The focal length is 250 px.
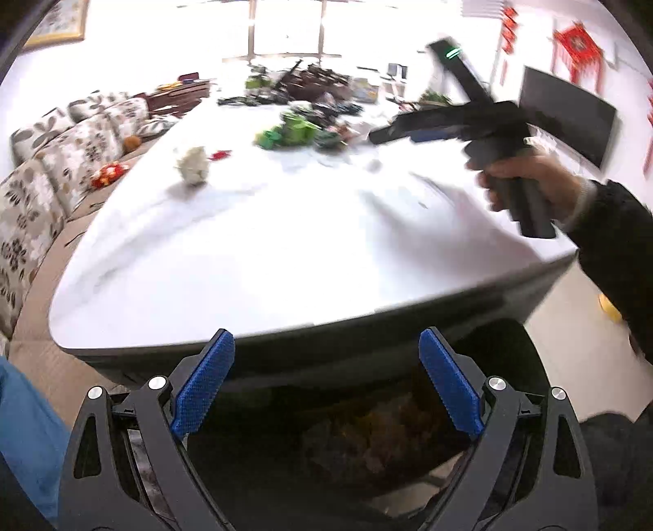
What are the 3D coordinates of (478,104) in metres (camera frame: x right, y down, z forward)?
(0.133, -0.143, 0.155)

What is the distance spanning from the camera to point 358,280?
0.176 meters

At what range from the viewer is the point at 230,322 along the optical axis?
143 millimetres

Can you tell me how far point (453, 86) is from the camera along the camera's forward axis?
256.5 cm

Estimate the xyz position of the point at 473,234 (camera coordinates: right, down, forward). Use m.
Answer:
(0.155, -0.036, 0.233)

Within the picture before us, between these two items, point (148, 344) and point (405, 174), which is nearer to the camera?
point (148, 344)

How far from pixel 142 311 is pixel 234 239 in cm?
9.5

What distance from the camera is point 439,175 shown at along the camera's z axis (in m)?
0.337

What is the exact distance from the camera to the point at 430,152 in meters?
0.425

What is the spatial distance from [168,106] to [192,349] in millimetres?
3262

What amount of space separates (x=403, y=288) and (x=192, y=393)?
0.479ft

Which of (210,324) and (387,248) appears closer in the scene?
(210,324)

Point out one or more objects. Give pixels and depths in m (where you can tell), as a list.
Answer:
- white bench [286, 245]: 0.196 m
- dark bin [367, 441]

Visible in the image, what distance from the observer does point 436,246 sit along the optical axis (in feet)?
0.692

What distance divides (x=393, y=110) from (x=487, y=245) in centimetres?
73.9

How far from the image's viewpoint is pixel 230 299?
155mm

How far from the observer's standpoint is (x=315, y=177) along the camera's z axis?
0.288 metres

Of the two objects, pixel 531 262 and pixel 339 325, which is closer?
pixel 339 325
